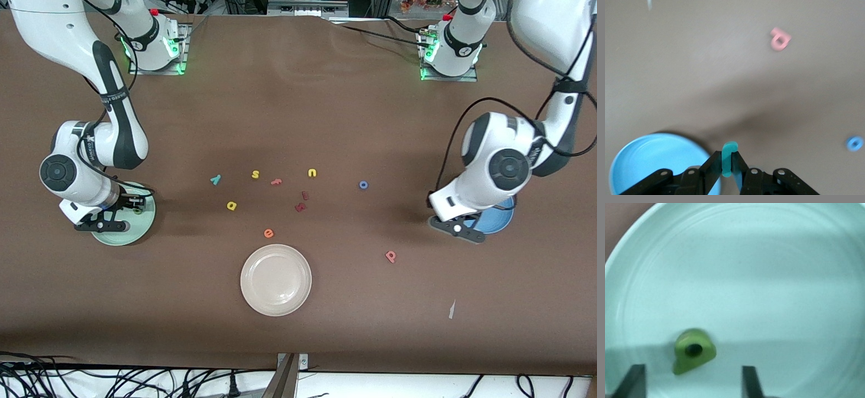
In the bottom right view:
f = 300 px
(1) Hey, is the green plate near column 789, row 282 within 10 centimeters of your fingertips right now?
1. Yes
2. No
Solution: 1
